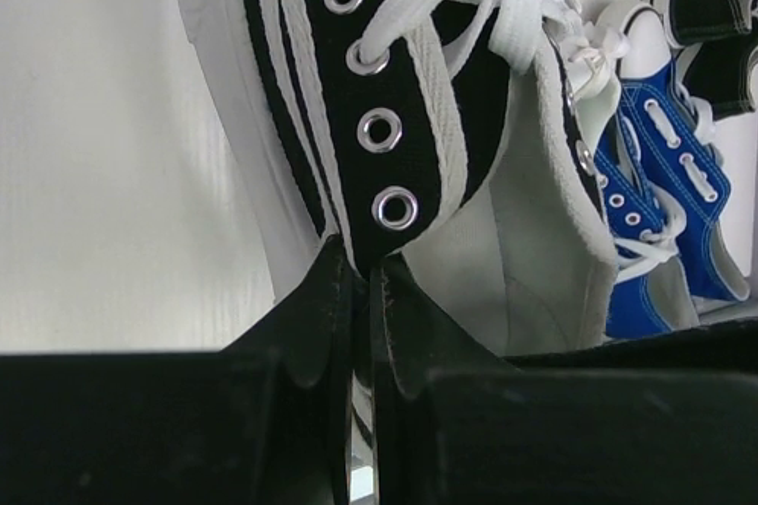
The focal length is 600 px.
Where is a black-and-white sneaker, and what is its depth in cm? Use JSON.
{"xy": [372, 78], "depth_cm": 12.1}
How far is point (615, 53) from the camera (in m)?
0.297
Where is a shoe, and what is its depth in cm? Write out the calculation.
Position in the image: (673, 120)
Edges: (627, 13), (739, 300)
Apparent span = √((739 - 627)² + (300 - 13)²) = 308 px
True span ≈ 24.3 cm
Distance from the camera = focal length × true span / apparent span = 600 × 24.3 / 308 = 47.3 cm
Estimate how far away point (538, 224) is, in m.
0.138
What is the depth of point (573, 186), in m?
0.129
